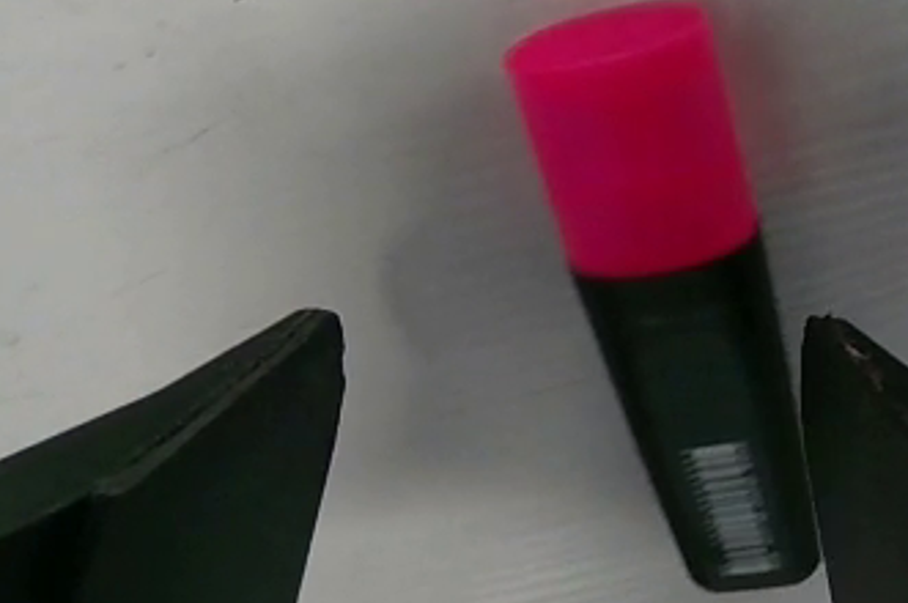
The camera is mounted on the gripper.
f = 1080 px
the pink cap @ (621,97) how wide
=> For the pink cap @ (621,97), the width is 0.025 metres.
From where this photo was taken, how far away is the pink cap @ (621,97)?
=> In this image, the depth of the pink cap @ (621,97) is roughly 0.133 metres.
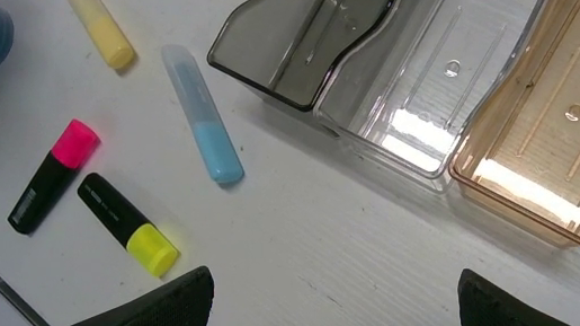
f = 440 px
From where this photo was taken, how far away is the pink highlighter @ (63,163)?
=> In this image, the depth of the pink highlighter @ (63,163) is roughly 0.353 metres.
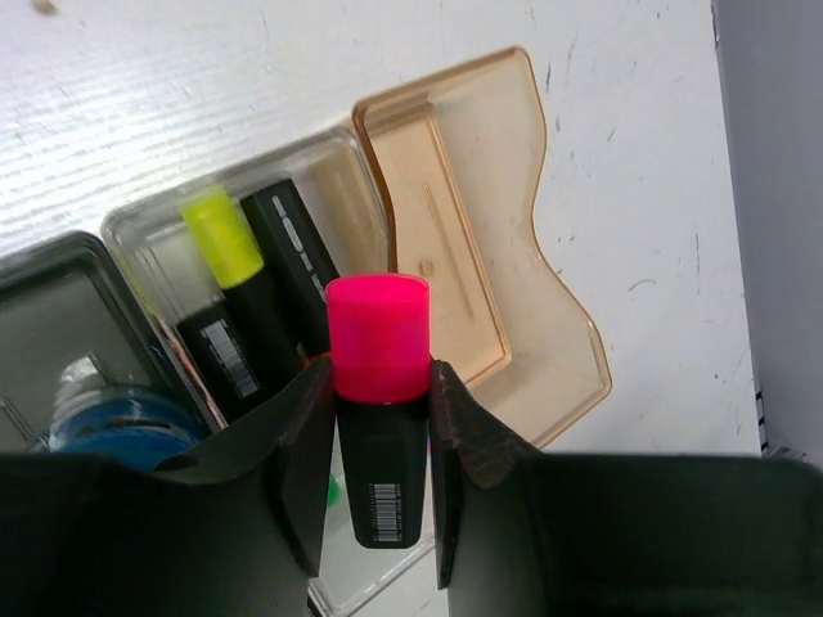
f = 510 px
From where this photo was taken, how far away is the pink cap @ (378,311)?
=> In this image, the depth of the pink cap @ (378,311) is roughly 0.121 metres.
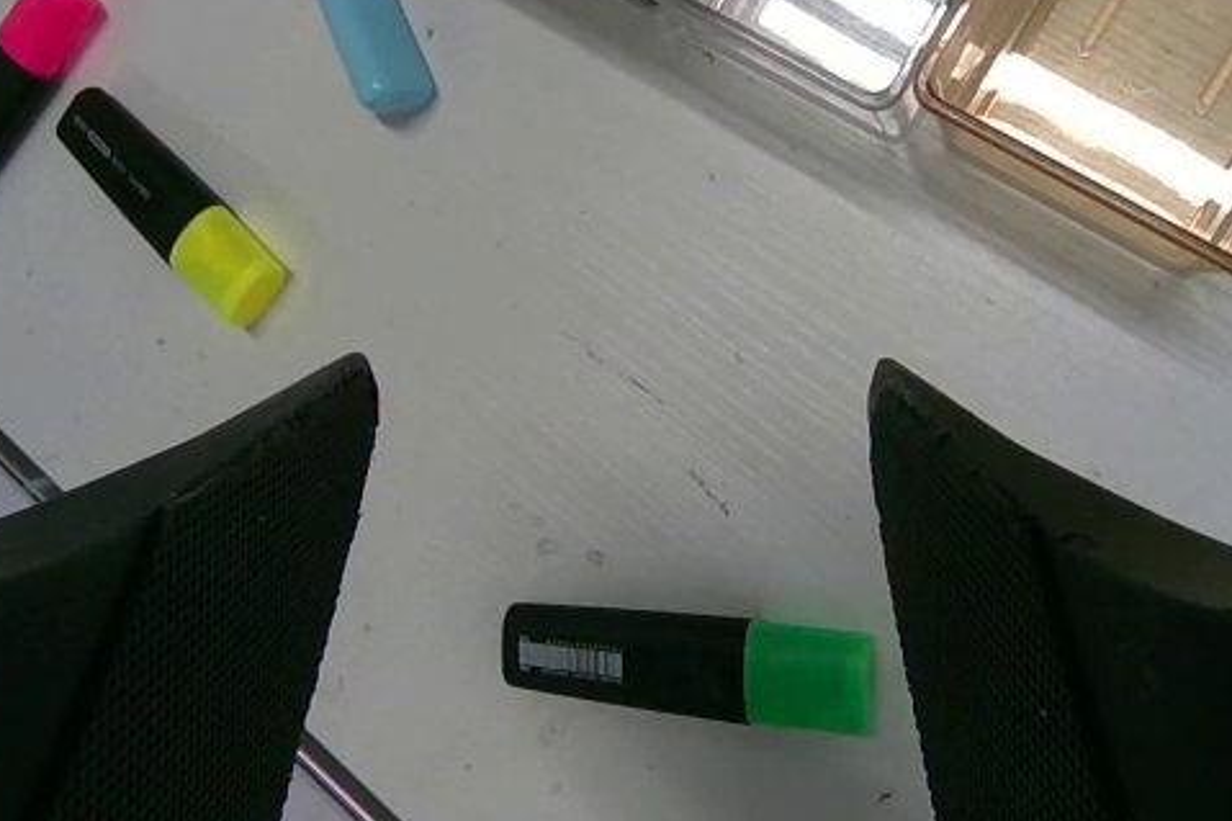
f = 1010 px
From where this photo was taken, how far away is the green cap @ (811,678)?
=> In this image, the depth of the green cap @ (811,678) is roughly 0.259 metres.
